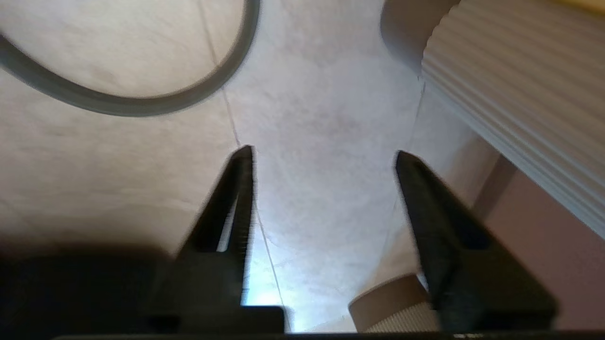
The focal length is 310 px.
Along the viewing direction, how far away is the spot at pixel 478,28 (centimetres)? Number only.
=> 27.2
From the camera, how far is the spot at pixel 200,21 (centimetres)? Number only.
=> 32.4
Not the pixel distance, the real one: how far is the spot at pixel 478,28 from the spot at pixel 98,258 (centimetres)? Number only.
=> 59.1
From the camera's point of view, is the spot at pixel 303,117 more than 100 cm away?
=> No.
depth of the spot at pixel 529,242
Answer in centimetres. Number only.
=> 70.0
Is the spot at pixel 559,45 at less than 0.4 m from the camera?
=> Yes.
